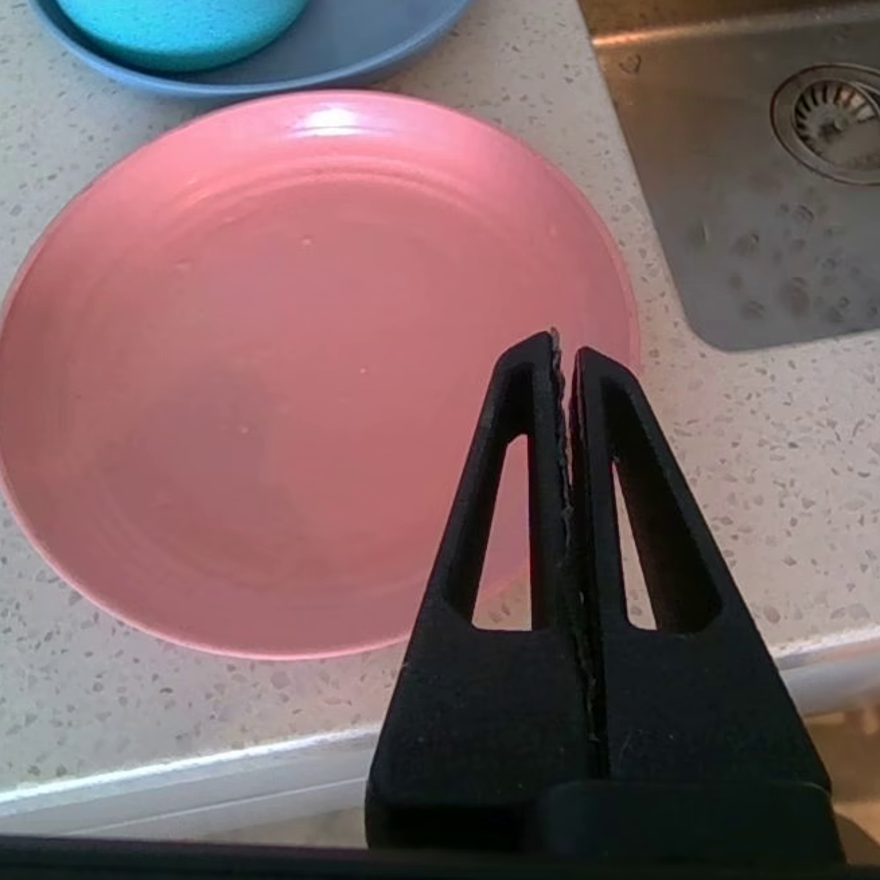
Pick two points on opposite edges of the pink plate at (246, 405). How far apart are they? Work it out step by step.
Actual size ≈ 20.5 cm
Edges: (87, 596), (484, 123)
Size in the image = √((484 - 87)² + (596 - 123)²) = 618 px
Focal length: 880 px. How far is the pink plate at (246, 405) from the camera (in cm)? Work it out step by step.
Distance = focal length · actual size / size in the image = 880 · 20.5 / 618 = 29.2 cm
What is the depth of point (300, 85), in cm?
32.3
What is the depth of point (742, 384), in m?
0.304
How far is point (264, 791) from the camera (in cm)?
27.6
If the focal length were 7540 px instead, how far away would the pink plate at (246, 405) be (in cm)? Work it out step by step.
Distance = focal length · actual size / size in the image = 7540 · 20.5 / 618 = 250.1 cm
